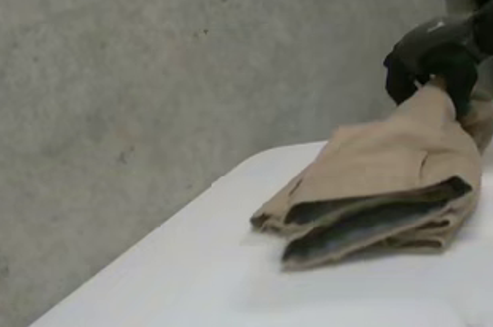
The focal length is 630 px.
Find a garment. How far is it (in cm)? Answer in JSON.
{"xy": [393, 183], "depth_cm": 52.3}
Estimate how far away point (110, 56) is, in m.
0.81
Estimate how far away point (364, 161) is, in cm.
55.1
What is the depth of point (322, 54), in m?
1.20
